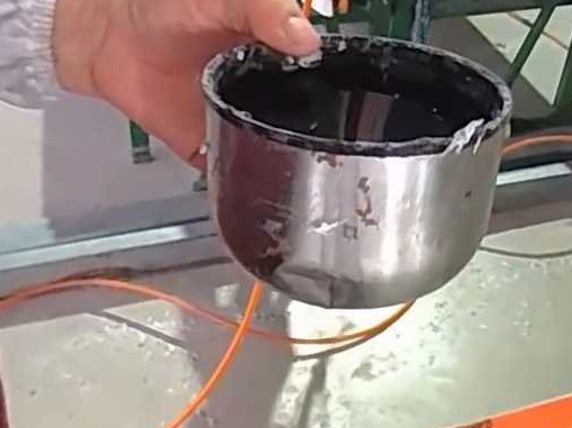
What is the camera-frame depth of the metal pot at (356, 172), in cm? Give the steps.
Edges: (207, 170), (499, 170)
True size across the line of sight ~ 10.2 cm
Apparent size = 499 - 207 = 292 px
Focal length ~ 730 px
Distance = focal length * true size / apparent size = 730 * 10.2 / 292 = 25.5 cm
